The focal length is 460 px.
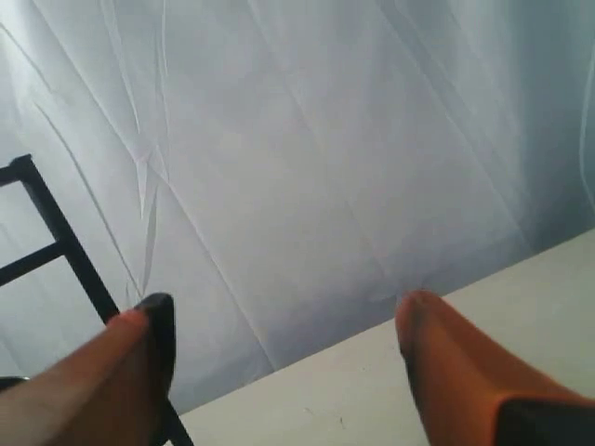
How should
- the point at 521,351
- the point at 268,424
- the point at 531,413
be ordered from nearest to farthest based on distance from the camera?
the point at 531,413 < the point at 521,351 < the point at 268,424

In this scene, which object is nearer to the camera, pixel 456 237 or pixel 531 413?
pixel 531 413

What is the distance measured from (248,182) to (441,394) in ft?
2.113

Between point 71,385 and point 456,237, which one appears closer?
point 71,385

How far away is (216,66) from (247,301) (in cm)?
38.0

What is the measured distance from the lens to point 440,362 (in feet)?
0.302

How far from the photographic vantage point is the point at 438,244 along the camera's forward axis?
73.6 cm

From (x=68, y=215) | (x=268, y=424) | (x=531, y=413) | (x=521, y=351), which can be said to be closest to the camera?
(x=531, y=413)

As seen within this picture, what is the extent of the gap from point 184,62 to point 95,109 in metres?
0.156

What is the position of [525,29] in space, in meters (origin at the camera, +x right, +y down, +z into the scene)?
(0.326, -0.250, 0.658)

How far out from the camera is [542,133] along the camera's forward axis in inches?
27.16

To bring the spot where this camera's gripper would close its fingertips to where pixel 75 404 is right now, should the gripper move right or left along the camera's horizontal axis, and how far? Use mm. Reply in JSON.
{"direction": "left", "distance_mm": 32}

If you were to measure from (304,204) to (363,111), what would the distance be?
17.2cm

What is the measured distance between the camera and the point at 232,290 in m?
0.765

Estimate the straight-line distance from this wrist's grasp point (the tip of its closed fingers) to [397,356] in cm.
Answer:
53.5

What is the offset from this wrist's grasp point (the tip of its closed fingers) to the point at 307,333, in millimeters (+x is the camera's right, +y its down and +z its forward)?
(19, 185, 658)

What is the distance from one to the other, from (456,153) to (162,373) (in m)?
0.672

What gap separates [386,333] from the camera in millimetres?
678

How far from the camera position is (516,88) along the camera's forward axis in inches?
26.66

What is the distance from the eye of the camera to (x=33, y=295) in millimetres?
744

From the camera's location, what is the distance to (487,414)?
0.072m

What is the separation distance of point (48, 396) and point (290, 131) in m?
0.649

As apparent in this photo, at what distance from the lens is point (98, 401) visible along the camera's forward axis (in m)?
0.071

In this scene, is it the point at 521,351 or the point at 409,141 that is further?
the point at 409,141

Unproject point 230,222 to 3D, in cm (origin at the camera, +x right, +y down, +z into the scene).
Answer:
(-10.7, 2.8, 73.8)

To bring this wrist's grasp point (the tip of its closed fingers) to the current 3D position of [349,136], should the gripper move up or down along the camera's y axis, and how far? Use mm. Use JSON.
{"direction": "up", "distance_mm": 138}

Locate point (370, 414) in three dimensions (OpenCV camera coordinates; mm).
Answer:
(84, 239, 525)
